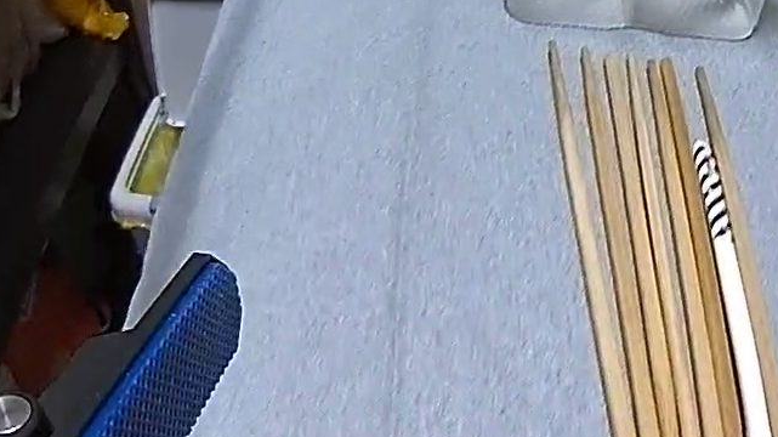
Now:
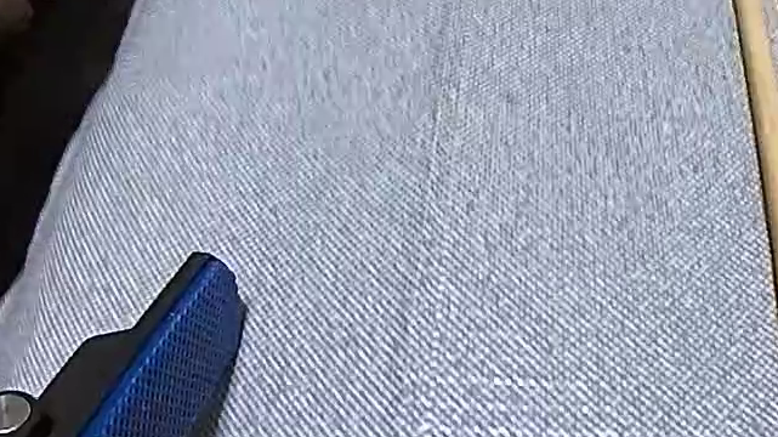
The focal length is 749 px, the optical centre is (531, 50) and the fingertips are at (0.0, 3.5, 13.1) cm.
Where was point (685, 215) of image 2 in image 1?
[539, 407]
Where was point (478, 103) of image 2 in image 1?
[419, 336]
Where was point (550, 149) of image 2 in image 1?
[461, 366]
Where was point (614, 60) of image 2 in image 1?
[501, 304]
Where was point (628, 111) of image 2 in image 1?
[508, 340]
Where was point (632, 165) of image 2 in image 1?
[509, 376]
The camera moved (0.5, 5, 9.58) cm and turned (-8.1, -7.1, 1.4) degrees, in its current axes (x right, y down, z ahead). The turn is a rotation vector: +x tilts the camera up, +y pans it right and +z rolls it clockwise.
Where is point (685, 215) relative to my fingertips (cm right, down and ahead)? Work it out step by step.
Same point in image 1: (539, 407)
Lens distortion: too large to triangulate
Estimated depth: about 12.8 cm
Right of the camera = (x - centre x) * depth / focal length = (685 - 531) * 12.8 / 749 = 2.6 cm
Down from the camera = (y - centre y) * depth / focal length = (215 - 50) * 12.8 / 749 = 2.8 cm
From the fingertips = (right, down, depth) - fingertips = (2.6, 2.8, 12.8) - (0.0, 3.5, 13.1) = (2.6, -0.7, -0.3) cm
Between the fingers? maybe
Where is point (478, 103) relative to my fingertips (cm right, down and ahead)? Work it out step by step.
Same point in image 1: (419, 336)
Lens distortion: too large to triangulate
Estimated depth: about 14.8 cm
Right of the camera = (x - centre x) * depth / focal length = (478 - 531) * 14.8 / 749 = -1.0 cm
Down from the camera = (y - centre y) * depth / focal length = (103 - 50) * 14.8 / 749 = 1.0 cm
From the fingertips = (right, down, depth) - fingertips = (-1.0, 1.0, 14.8) - (0.0, 3.5, 13.1) = (-1.0, -2.5, 1.7) cm
Between the fingers? no
